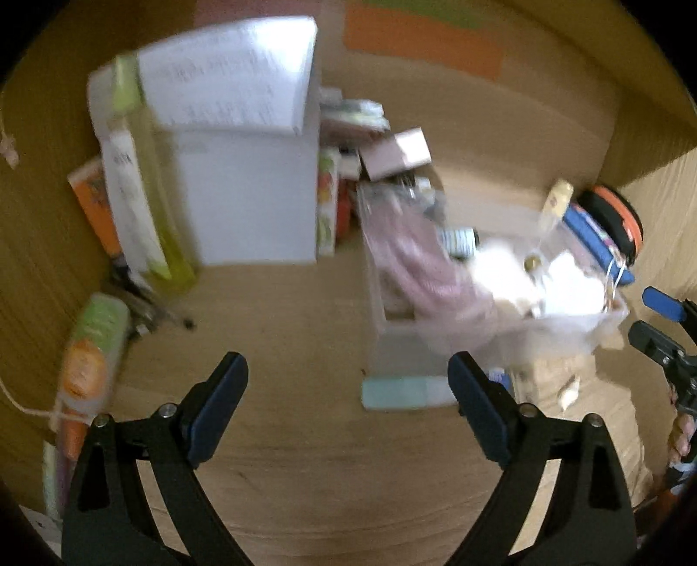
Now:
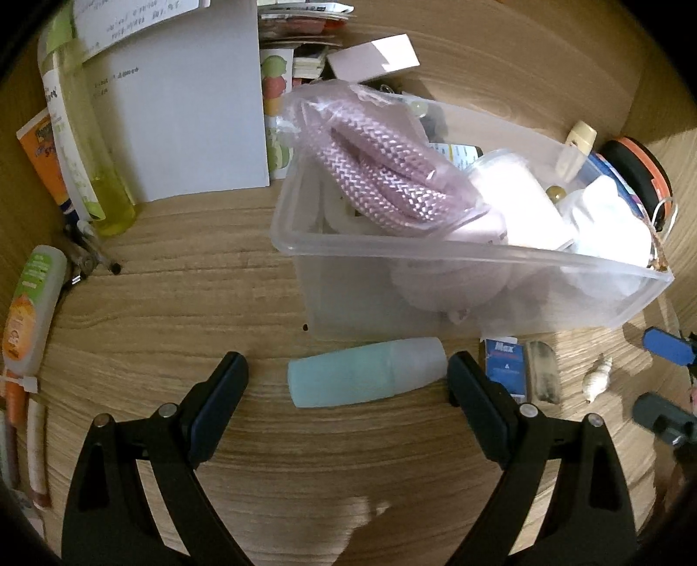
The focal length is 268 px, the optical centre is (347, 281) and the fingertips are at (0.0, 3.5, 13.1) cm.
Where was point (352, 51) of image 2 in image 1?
[378, 146]
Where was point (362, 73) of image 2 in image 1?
[387, 167]
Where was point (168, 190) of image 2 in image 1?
[225, 256]
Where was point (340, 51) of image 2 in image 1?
[370, 145]
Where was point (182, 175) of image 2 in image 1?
[240, 245]
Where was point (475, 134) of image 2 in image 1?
[473, 217]
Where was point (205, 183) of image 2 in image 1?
[260, 254]
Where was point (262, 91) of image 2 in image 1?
[317, 186]
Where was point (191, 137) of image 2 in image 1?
[253, 217]
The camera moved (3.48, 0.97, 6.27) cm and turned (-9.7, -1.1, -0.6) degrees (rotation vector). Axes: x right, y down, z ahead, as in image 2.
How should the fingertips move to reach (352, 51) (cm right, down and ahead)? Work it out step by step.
Match in image 1: (378, 146)
Lens distortion: too large to triangulate
Depth ≈ 15.7 cm
Right of the camera ≈ 0.3 cm
Down from the camera ≈ -18.6 cm
Offset = (right, down, depth) - fingertips = (0.3, -18.6, 15.7) - (0.0, 3.5, 13.1) = (0.3, -22.1, 2.6) cm
Would closing now pinch that exact spot? no
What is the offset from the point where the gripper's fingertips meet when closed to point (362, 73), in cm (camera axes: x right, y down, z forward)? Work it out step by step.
Match in image 1: (387, 167)
Lens distortion: large, but it has little effect on this depth
Corrected for the turn = (387, 167) rotated by (9.7, 1.1, 0.6) degrees = (398, 109)
Parallax in x = 398 - 362 = 36 px
Pixels from centre = 398 - 347 = 51 px
Depth = (focal length * move right - pixels from centre * move ahead) / parallax = (268 * 3.48 - 51 * 6.27) / 36 = (932.64 - 319.77) / 36 = 612.87 / 36 = 17.0 cm
Right of the camera ≈ 1.2 cm
Down from the camera ≈ -17.0 cm
Offset = (right, down, depth) - fingertips = (1.2, -17.0, 17.0) - (0.0, 3.5, 13.1) = (1.2, -20.5, 3.9) cm
Would closing now pinch that exact spot? no
